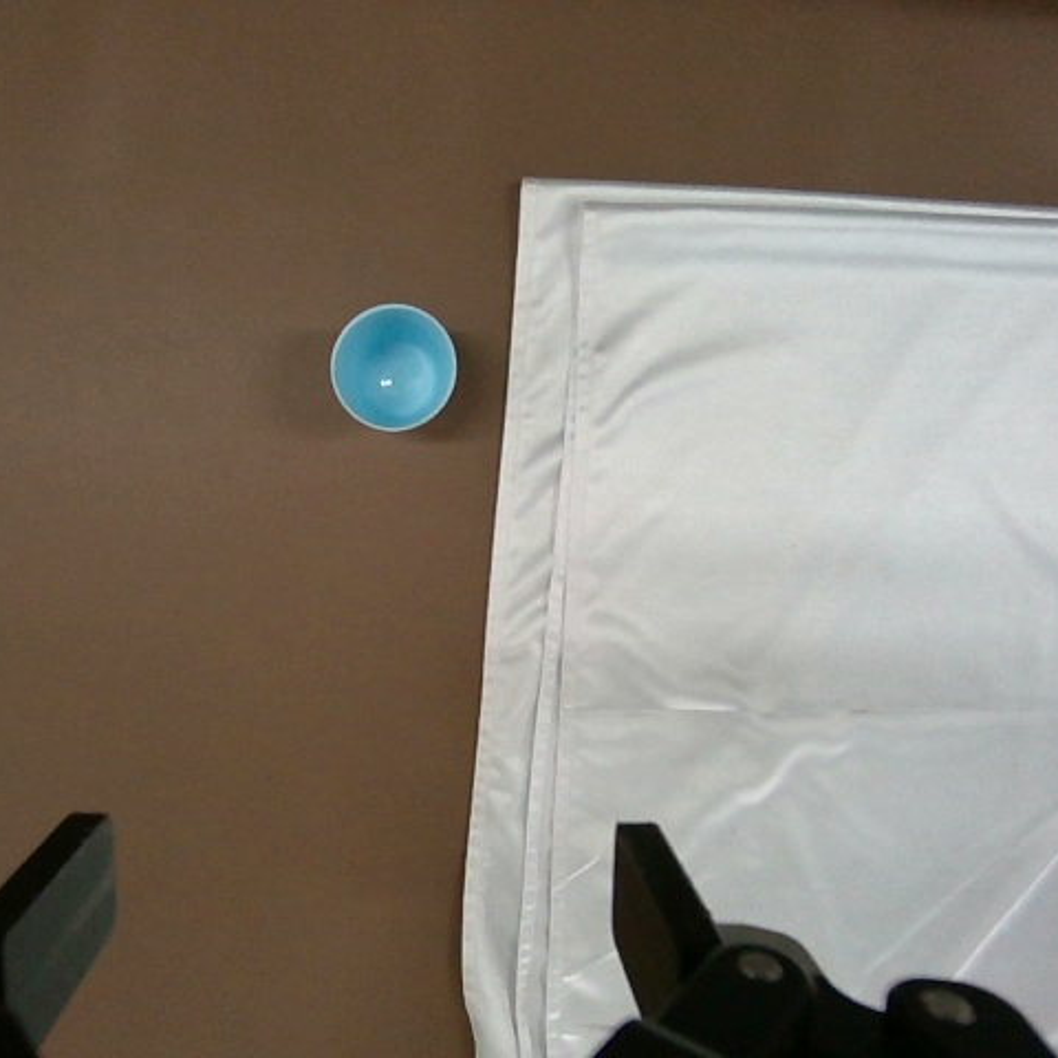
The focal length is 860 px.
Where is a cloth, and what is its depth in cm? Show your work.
Position in the image: (801, 622)
Edge pixels: (790, 195), (790, 933)
Apparent span = 933 - 195 = 738 px
Actual span ≈ 53.5 cm
Depth = focal length * actual span / apparent span = 860 * 53.5 / 738 = 62.3 cm
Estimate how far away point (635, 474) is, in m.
0.60
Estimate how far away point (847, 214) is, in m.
0.58
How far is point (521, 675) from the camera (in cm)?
61.9
